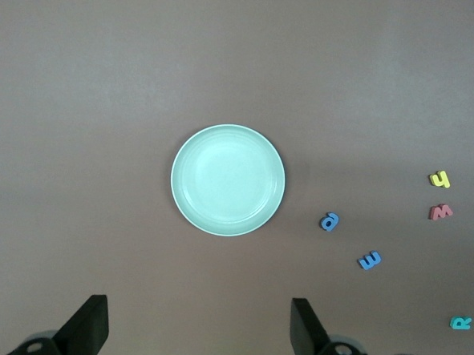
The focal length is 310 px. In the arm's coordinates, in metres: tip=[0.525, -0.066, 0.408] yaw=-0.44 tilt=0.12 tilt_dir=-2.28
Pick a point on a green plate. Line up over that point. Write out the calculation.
Green plate: at (227, 172)
Where the gripper would land: (221, 184)
Error right in the picture ~ 0.012 m
Error up in the picture ~ 0.022 m
Picture right, in the arm's axes = (cos(yaw), sin(yaw)) = (cos(-0.44), sin(-0.44)) = (0.905, -0.426)
Picture up, in the arm's axes = (-sin(yaw), cos(yaw)) = (0.426, 0.905)
Move = error right * picture right + error up * picture up = 0.012 * (0.905, -0.426) + 0.022 * (0.426, 0.905) = (0.020, 0.015) m
New position = tip + move = (0.525, -0.066) + (0.020, 0.015) = (0.545, -0.051) m
Length of the move = sqrt(0.020**2 + 0.015**2) = 0.025 m
Lined up before the move (within 0.02 m)? 0.025 >= 0.02, so no
